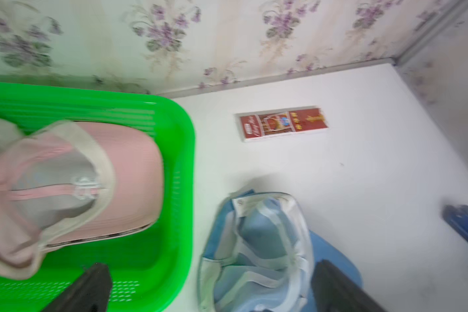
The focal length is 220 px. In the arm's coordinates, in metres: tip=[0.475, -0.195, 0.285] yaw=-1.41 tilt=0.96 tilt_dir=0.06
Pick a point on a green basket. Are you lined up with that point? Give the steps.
Green basket: at (147, 259)
Where the gripper would land, going straight down: (191, 270)
Gap right in the image: about -0.061 m
Gap up in the image: about 0.014 m
Image right, in the arm's axes = (cos(yaw), sin(yaw)) = (cos(-1.41), sin(-1.41)) = (0.160, -0.987)
Image up, in the arm's axes = (-sin(yaw), cos(yaw)) = (0.987, 0.160)
Move = gap right * image right + gap up * image up = -0.061 * (0.160, -0.987) + 0.014 * (0.987, 0.160) = (0.004, 0.062) m
Target = tip + move = (0.475, -0.195) + (0.004, 0.062) = (0.479, -0.133) m
Distance to move = sqrt(0.004^2 + 0.062^2) = 0.062 m
Lined up (within 0.02 m)? 0.062 >= 0.02, so no
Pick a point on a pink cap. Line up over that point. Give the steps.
Pink cap: at (73, 186)
Where the gripper would land, going straight down: (191, 270)
Gap right in the image: about -0.180 m
Gap up in the image: about 0.105 m
Image right, in the arm's axes = (cos(yaw), sin(yaw)) = (cos(-1.41), sin(-1.41)) = (0.160, -0.987)
Image up, in the arm's axes = (-sin(yaw), cos(yaw)) = (0.987, 0.160)
Move = gap right * image right + gap up * image up = -0.180 * (0.160, -0.987) + 0.105 * (0.987, 0.160) = (0.075, 0.194) m
Target = tip + move = (0.475, -0.195) + (0.075, 0.194) = (0.550, -0.001) m
Distance to move = sqrt(0.075^2 + 0.194^2) = 0.208 m
Already lined up (within 0.02 m)? 0.208 >= 0.02, so no
